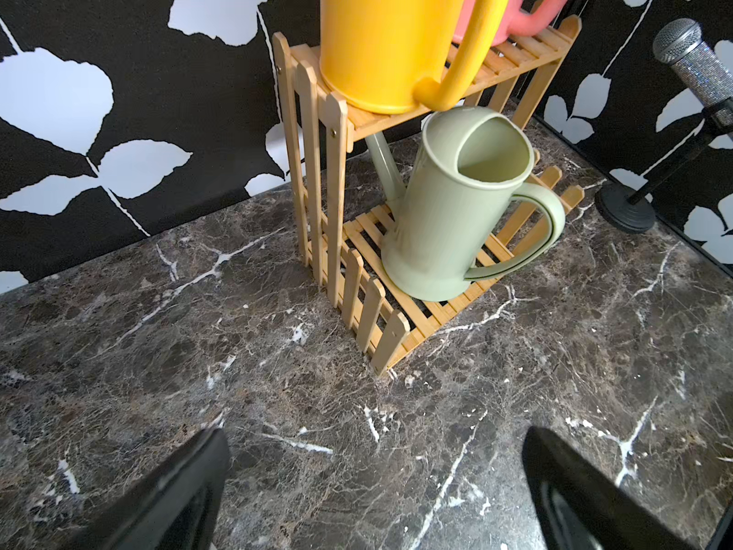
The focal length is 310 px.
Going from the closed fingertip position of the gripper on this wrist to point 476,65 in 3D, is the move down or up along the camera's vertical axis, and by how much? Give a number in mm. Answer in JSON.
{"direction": "up", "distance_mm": 161}

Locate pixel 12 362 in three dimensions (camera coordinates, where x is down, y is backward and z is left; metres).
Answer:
(0.097, -0.375, 0.417)

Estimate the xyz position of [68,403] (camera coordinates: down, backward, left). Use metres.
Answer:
(0.137, -0.362, 0.339)

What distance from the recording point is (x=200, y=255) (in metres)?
0.467

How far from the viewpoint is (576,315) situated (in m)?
0.485

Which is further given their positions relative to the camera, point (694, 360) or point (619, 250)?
point (619, 250)

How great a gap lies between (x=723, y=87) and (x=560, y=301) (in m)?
0.358

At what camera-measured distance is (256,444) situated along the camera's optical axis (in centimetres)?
36.2

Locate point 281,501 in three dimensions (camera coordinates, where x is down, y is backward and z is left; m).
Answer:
(0.228, -0.341, 0.091)

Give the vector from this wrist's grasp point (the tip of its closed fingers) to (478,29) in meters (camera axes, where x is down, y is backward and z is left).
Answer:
(-0.169, -0.061, -0.057)

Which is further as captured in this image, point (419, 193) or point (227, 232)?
point (227, 232)

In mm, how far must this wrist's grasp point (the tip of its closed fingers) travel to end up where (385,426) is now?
315

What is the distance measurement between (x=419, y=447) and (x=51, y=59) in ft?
1.733

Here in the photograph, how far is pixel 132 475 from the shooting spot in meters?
0.338

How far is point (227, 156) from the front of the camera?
46.1 cm

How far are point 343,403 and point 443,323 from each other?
16.9 centimetres

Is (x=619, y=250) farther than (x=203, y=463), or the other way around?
(x=619, y=250)

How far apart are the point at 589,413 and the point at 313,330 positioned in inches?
15.39

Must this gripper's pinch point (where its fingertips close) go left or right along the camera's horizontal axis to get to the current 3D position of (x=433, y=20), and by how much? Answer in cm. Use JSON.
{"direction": "right", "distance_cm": 3.8}

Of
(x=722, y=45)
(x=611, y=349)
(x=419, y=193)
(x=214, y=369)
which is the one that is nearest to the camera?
(x=419, y=193)

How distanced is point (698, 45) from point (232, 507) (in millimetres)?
831

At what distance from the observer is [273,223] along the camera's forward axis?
0.507 metres

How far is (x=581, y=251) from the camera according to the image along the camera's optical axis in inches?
21.58

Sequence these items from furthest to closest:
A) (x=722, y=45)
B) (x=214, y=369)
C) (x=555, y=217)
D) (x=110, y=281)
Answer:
(x=722, y=45) > (x=110, y=281) > (x=214, y=369) > (x=555, y=217)

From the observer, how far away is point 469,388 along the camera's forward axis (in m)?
0.416

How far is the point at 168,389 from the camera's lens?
14.92 inches

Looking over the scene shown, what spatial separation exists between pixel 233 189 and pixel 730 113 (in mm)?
752
